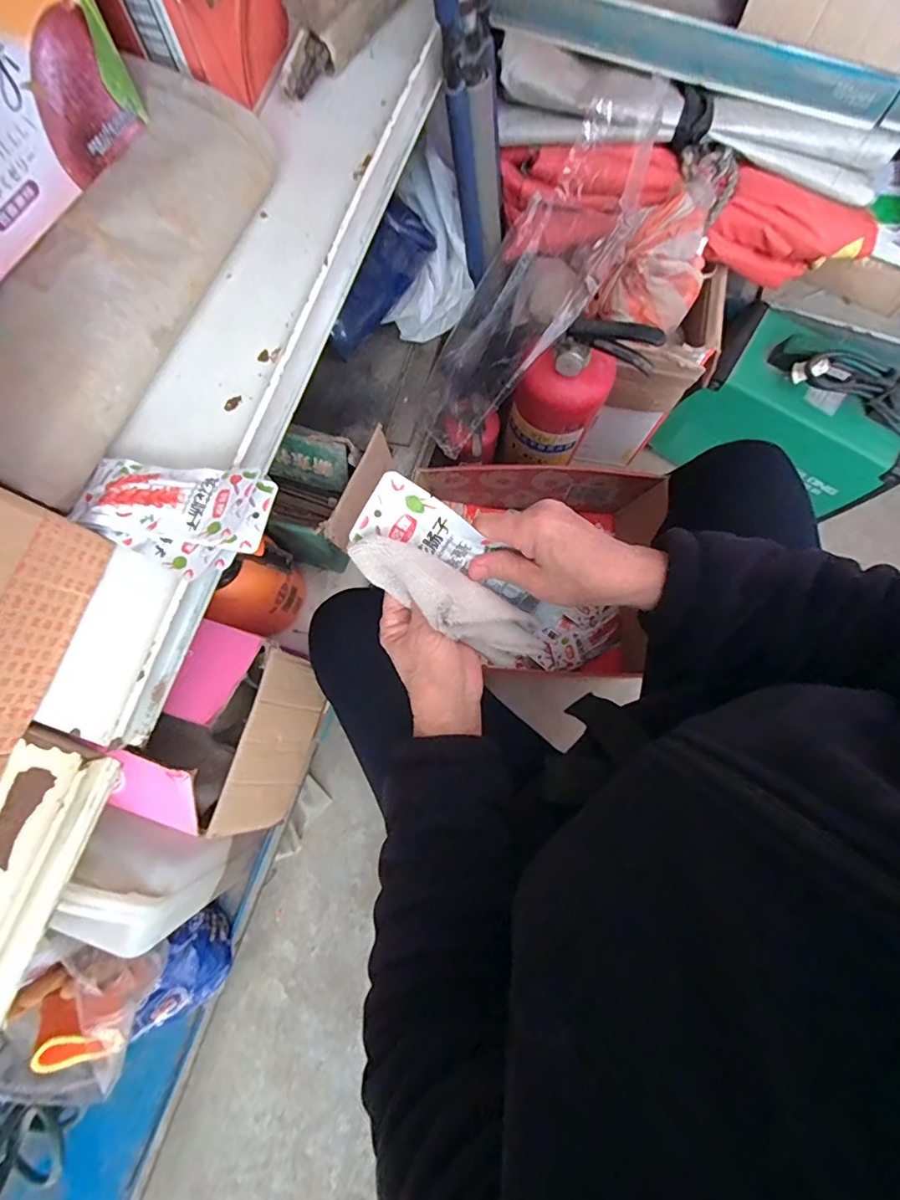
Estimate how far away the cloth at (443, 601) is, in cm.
36.7
